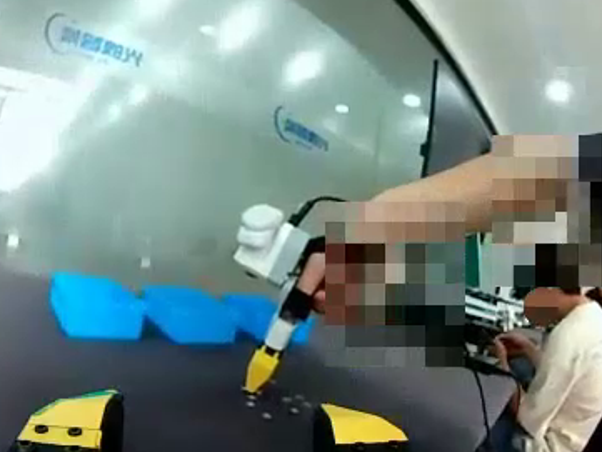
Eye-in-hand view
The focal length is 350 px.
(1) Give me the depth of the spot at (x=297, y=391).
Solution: 0.411 metres
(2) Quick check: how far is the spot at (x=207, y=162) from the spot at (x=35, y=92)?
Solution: 0.444 metres
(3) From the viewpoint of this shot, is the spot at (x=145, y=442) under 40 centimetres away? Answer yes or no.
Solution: yes
